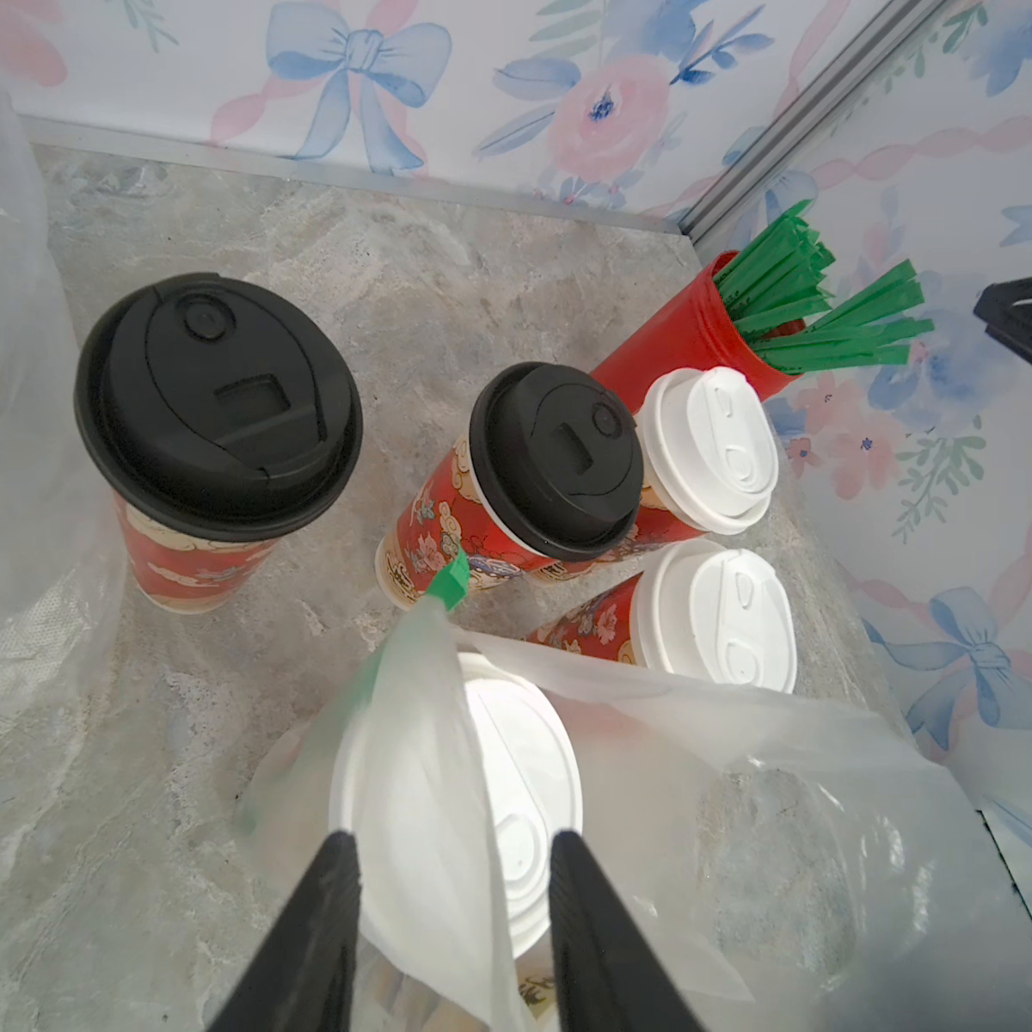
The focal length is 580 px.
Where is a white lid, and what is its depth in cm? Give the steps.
Pixel: (713, 607)
Edge pixels: (633, 600), (792, 622)
Size in pixels = √((792 − 633)² + (622 − 600)²) = 161 px
Physical size ≈ 7.4 cm
Depth = focal length × physical size ÷ size in pixels = 580 × 7.4 ÷ 161 = 26.7 cm
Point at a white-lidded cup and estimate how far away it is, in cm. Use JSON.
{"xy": [530, 768], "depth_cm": 19.3}
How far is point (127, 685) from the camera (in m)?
0.296
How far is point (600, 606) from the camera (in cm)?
29.7
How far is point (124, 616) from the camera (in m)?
0.305
